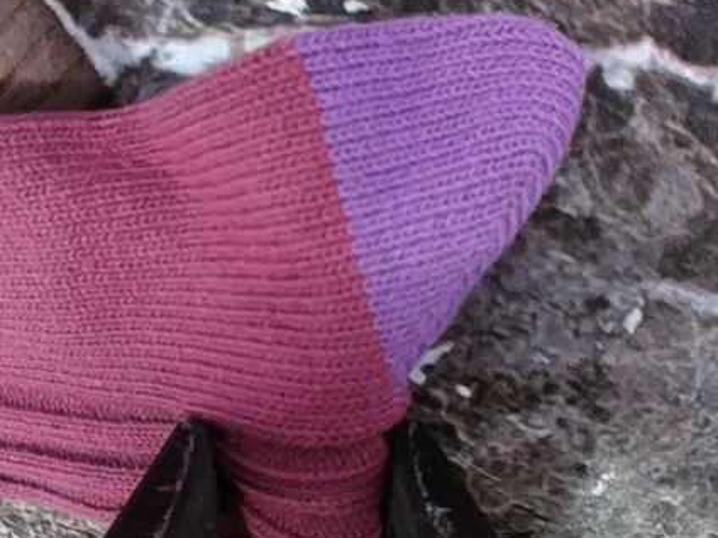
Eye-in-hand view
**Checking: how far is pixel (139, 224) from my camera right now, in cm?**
Estimated at 7.0 cm.

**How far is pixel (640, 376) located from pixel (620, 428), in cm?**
About 0.9 cm.

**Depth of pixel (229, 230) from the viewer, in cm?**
The depth is 6.6 cm.

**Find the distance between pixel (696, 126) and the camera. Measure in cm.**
The depth is 7.4 cm.

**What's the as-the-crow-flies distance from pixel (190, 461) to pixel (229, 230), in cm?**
Around 2.9 cm, point to point.

